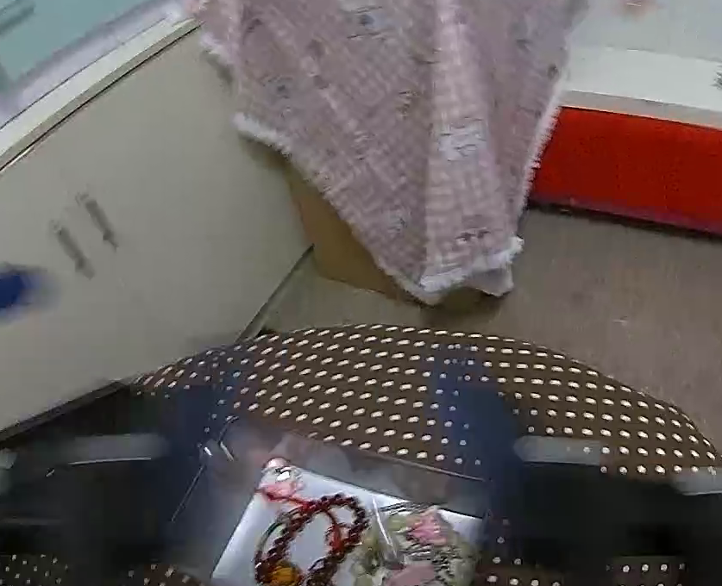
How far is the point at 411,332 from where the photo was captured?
374 mm

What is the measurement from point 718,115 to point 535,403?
3.503ft

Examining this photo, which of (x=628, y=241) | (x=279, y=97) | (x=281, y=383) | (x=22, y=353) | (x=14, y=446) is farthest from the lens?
(x=628, y=241)

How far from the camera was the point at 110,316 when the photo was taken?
2.842 ft

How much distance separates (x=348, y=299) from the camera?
1.326 metres

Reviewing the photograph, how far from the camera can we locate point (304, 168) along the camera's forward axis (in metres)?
1.085

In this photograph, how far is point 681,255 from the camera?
47.39 inches

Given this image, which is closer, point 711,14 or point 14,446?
point 14,446

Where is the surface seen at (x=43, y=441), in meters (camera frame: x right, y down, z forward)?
(-0.072, 0.037, 0.104)

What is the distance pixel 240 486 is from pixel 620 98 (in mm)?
1174

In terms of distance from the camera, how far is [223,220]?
3.486 ft

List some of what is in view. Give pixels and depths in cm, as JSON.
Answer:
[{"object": "tray", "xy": [243, 560], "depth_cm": 27.7}]

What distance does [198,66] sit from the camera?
882 mm

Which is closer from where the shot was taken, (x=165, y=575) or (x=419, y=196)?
(x=165, y=575)

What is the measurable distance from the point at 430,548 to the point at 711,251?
1.295 meters

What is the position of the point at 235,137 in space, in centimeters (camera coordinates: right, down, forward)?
(-25.3, -30.9, 101.9)

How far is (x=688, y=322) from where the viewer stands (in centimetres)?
108.1

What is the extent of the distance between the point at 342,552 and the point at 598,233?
1256 millimetres
